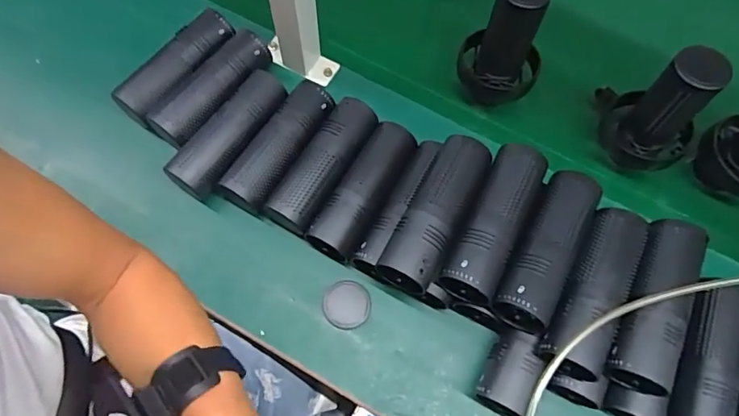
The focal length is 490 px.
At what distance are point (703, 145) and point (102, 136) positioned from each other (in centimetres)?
75.8

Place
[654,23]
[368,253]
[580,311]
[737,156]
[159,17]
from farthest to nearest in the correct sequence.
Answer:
[654,23], [159,17], [737,156], [368,253], [580,311]

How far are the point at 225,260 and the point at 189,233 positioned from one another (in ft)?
0.175

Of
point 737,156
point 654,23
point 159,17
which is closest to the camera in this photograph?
point 737,156

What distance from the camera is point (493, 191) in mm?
487

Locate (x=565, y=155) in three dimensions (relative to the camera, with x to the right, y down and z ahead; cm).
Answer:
(25.3, -6.8, 62.9)

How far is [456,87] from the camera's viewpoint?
2.144 ft

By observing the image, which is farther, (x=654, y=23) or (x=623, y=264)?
(x=654, y=23)

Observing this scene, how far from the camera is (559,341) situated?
43.0 cm

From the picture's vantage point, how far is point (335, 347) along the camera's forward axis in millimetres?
514

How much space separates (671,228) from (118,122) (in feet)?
2.153

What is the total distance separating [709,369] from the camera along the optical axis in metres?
0.468

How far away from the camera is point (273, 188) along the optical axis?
535mm

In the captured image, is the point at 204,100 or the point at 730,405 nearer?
the point at 730,405

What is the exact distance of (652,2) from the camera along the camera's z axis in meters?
1.342

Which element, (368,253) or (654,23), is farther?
(654,23)

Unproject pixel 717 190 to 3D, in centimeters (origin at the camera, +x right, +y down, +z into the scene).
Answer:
(43.7, -2.2, 61.2)

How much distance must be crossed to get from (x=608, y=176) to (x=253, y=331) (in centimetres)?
46.5

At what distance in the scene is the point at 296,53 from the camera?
61.0 cm

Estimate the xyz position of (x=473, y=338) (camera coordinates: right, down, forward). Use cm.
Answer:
(11.3, 14.1, 52.7)

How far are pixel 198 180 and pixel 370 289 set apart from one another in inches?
8.83

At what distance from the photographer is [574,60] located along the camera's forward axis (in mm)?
721

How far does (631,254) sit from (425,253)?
0.666ft
